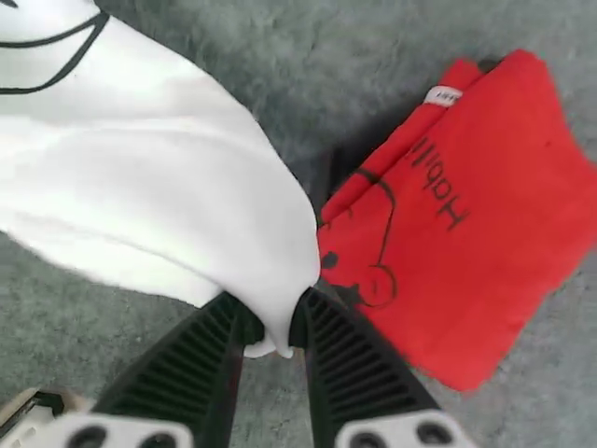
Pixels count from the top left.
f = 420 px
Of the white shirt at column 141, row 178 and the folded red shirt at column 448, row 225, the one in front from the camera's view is the white shirt.
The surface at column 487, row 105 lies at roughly 24.5 cm from the camera.
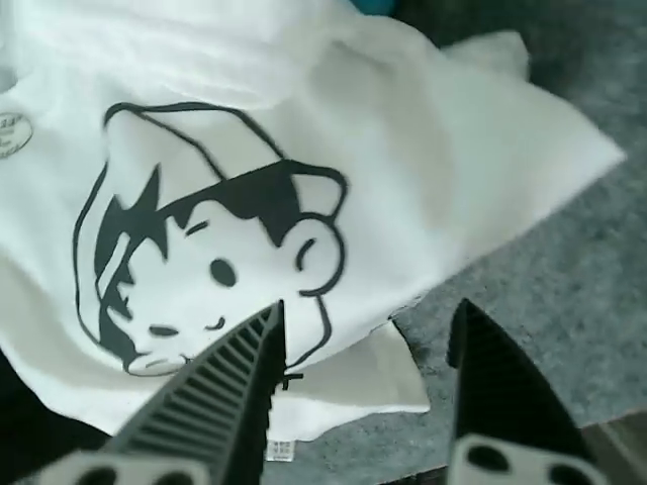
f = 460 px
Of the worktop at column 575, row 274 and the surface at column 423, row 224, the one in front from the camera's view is the surface at column 423, row 224.
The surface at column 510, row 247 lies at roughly 19.5 cm from the camera.
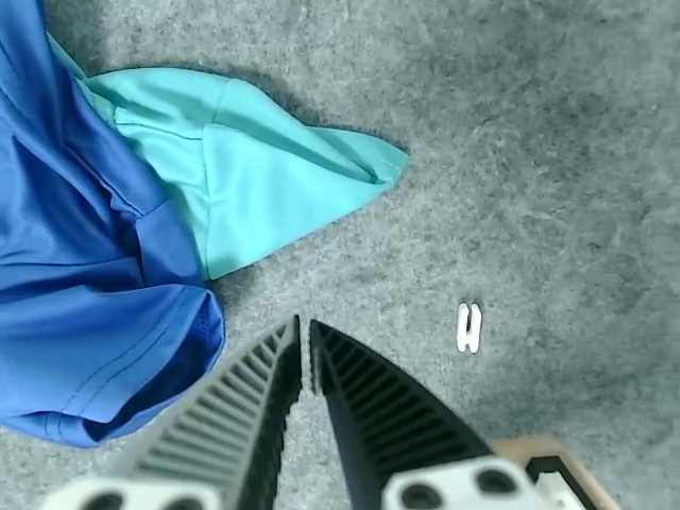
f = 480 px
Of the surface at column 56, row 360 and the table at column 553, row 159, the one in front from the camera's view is the surface at column 56, row 360.
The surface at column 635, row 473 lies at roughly 24.4 cm from the camera.
